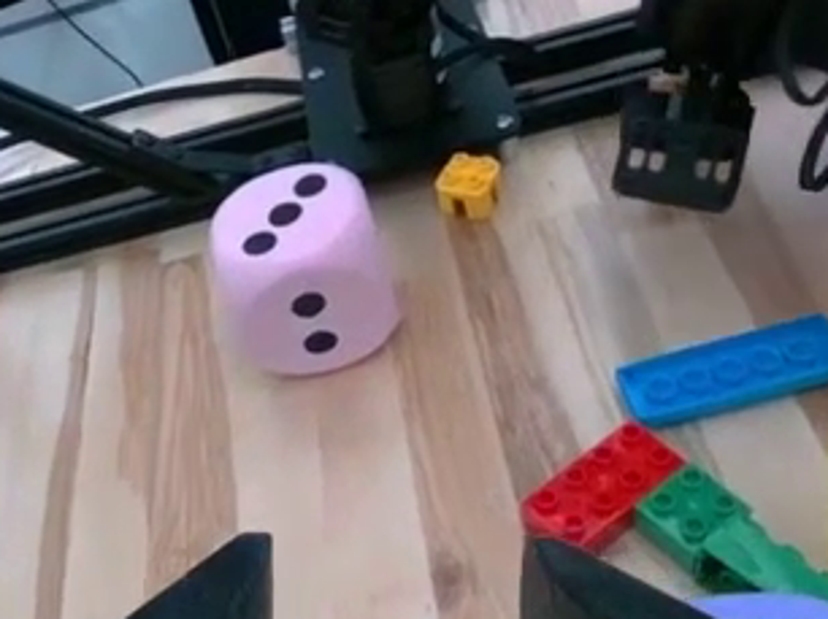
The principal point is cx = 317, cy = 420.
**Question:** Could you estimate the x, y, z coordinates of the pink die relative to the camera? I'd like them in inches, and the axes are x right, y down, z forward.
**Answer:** -0.3, -2.8, 16.3

